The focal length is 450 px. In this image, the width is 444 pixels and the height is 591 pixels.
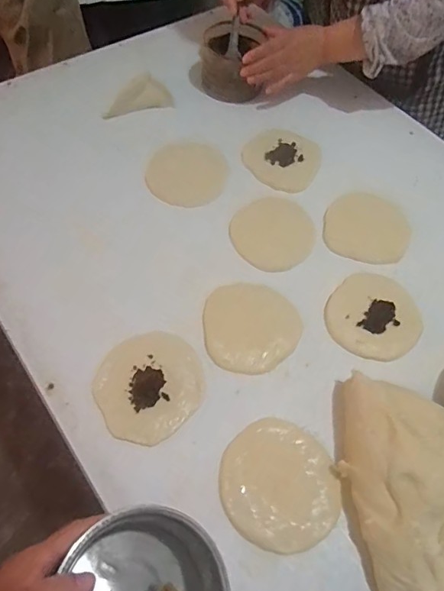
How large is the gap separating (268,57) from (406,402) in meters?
0.595

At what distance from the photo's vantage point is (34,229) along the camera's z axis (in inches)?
26.40

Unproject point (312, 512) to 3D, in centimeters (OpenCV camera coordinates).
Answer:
(9.8, 23.5, 49.4)

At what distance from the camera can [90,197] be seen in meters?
0.710

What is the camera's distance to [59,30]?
0.989 meters

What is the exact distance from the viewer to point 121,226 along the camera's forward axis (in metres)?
0.689

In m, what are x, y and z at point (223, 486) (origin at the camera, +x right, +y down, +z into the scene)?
(0.001, 0.214, 0.506)

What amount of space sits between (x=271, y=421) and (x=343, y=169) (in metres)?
0.463

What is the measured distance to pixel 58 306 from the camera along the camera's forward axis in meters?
0.624

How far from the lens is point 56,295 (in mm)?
631

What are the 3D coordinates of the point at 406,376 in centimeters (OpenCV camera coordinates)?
(24.0, 10.4, 59.0)

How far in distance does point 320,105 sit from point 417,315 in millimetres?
459

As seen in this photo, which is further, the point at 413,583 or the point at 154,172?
the point at 154,172

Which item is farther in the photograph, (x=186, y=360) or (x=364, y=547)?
(x=186, y=360)

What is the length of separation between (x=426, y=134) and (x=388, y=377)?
19.69 inches

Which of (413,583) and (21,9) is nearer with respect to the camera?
(413,583)

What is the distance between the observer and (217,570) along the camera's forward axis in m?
0.366

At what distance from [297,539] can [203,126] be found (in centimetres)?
64.7

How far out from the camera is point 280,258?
667mm

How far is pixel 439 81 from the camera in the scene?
2.870 ft

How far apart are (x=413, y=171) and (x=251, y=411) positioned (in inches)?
20.61

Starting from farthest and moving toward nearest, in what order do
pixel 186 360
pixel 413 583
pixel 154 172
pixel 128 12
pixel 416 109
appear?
1. pixel 128 12
2. pixel 416 109
3. pixel 154 172
4. pixel 186 360
5. pixel 413 583

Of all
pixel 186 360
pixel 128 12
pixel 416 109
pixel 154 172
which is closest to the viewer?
pixel 186 360
